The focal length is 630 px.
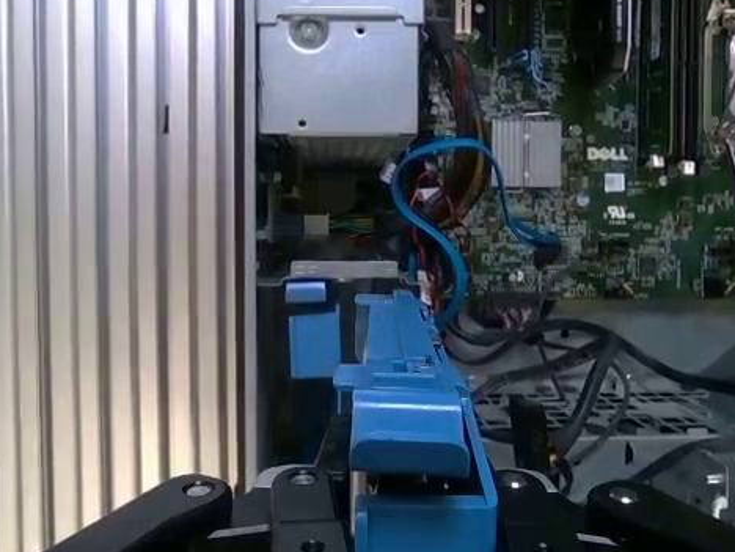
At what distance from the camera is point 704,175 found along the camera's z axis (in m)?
0.407

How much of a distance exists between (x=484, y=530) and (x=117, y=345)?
0.346 m

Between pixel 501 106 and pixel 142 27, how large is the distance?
23.7cm

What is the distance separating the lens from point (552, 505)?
0.364 ft

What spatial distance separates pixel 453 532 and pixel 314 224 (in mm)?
214

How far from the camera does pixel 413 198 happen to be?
13.73 inches

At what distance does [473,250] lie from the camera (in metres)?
0.397

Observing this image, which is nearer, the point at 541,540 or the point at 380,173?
the point at 541,540

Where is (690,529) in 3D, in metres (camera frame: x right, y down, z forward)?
(0.053, 0.041, 0.105)

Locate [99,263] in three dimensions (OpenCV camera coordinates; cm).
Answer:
(-17.4, -0.8, 39.6)

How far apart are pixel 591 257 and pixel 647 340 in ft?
0.244

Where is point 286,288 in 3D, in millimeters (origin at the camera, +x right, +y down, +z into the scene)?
(-33, 5, 252)

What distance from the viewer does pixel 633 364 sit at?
1.382 ft

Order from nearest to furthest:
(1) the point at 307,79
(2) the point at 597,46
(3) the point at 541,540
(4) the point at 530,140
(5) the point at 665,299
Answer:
(3) the point at 541,540 < (1) the point at 307,79 < (2) the point at 597,46 < (4) the point at 530,140 < (5) the point at 665,299

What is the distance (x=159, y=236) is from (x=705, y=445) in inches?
12.93

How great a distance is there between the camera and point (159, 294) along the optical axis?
0.401 metres

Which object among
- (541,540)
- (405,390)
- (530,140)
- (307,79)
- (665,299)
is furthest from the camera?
(665,299)

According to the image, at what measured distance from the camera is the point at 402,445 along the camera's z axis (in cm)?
11.3

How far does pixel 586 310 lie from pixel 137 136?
317mm

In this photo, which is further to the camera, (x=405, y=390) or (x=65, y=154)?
(x=65, y=154)

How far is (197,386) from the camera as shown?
1.336 feet

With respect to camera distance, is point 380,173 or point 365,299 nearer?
point 365,299

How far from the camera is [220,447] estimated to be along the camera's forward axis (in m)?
0.411
